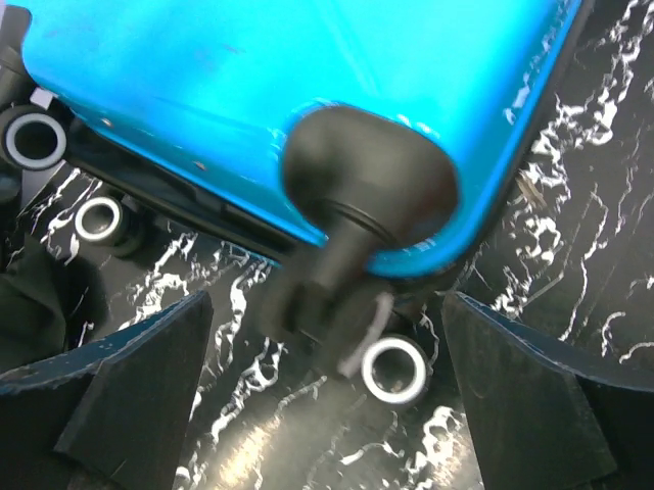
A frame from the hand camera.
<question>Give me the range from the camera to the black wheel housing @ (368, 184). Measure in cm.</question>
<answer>Around 17.2 cm</answer>
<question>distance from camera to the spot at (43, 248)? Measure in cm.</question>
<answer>Around 41.7 cm</answer>
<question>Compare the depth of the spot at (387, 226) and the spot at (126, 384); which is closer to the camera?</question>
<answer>The spot at (126, 384)</answer>
